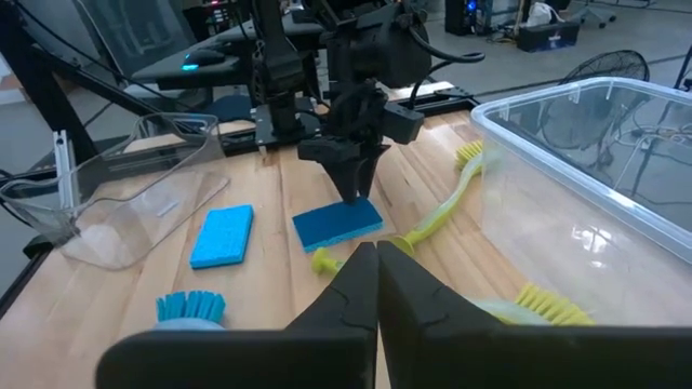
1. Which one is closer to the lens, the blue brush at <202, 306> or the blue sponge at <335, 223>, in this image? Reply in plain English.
When the blue brush at <202, 306> and the blue sponge at <335, 223> are compared by distance to the camera, the closer is the blue brush.
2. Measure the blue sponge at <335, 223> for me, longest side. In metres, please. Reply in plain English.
At full length, the blue sponge at <335, 223> measures close to 0.105 metres.
